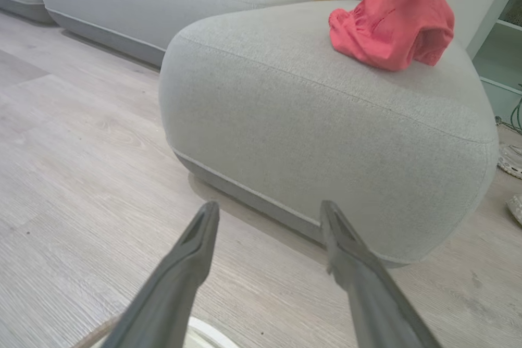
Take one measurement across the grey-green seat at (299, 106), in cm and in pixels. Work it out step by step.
Actual size ≈ 56.6 cm
Opposite edges: (165, 53), (491, 182)
Size in the image = √((491 - 165)² + (182 - 53)²) = 351 px
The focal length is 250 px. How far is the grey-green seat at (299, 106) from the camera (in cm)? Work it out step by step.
Distance from the camera = focal length × actual size / size in the image = 250 × 56.6 / 351 = 40.3 cm
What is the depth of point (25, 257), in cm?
44.8
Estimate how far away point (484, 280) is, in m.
0.589
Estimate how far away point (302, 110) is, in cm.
38.0
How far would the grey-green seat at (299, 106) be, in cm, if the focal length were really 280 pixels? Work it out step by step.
Distance from the camera = focal length × actual size / size in the image = 280 × 56.6 / 351 = 45.2 cm
